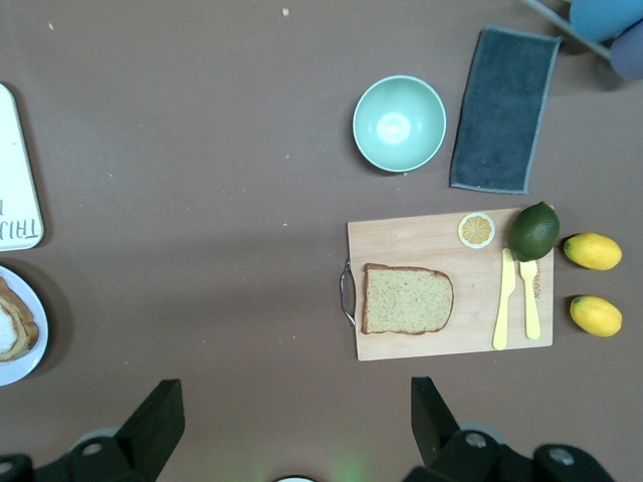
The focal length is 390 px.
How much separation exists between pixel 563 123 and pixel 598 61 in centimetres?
10.0

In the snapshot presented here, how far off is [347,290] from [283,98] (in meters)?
0.32

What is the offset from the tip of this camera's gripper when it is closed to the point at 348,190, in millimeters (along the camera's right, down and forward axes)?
(50, -143, 459)

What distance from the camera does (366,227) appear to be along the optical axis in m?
0.62

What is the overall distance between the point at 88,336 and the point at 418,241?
0.58m

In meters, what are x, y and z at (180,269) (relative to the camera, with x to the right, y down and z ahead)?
(-0.239, 0.045, 0.647)

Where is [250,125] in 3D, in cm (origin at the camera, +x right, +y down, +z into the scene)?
(-11.4, -18.4, 60.9)

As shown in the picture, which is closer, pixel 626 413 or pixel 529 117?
pixel 529 117

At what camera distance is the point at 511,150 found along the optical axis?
60.4 centimetres

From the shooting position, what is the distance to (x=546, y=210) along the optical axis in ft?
1.82

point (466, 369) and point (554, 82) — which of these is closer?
point (554, 82)

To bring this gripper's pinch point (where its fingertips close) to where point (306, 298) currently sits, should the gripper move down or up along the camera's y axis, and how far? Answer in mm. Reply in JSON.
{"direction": "down", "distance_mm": 34}

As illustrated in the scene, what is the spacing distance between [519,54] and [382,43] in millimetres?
207

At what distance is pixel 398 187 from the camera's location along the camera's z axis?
62.1cm

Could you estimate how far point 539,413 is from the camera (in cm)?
67.9

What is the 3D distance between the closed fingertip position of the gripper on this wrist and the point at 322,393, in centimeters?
55.4

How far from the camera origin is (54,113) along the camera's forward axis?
2.002ft

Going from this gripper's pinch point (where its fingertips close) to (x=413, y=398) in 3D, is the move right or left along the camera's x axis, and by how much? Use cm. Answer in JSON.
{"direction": "right", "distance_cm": 4.4}

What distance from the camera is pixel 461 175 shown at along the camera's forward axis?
61.1 cm

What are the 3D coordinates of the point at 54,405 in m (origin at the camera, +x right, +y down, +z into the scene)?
(-0.483, 0.292, 0.691)

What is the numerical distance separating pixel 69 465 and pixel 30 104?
2.308 ft

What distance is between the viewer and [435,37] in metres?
0.58

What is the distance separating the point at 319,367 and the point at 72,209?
0.49m

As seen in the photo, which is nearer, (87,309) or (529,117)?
(529,117)

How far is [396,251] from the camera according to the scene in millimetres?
627
